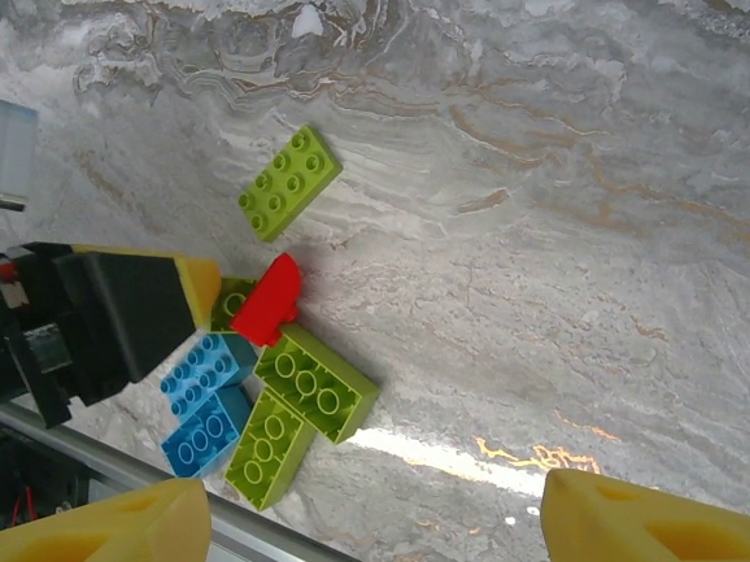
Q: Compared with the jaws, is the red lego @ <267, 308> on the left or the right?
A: Left
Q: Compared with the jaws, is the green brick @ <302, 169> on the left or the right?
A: Left
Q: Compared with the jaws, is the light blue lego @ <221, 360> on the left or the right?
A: Left
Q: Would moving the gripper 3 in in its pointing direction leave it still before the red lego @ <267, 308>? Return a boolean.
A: True
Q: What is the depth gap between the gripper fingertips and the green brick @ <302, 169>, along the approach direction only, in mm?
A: 211 mm
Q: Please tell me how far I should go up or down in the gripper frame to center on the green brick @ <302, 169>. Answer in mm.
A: Up by 22 mm
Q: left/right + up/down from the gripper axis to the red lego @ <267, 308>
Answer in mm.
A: Left by 51 mm, down by 37 mm
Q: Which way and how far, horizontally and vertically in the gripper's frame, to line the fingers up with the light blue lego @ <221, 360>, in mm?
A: Left by 85 mm, down by 81 mm
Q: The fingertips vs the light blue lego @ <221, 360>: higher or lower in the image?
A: Lower
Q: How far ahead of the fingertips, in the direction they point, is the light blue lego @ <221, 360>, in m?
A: 0.18 m
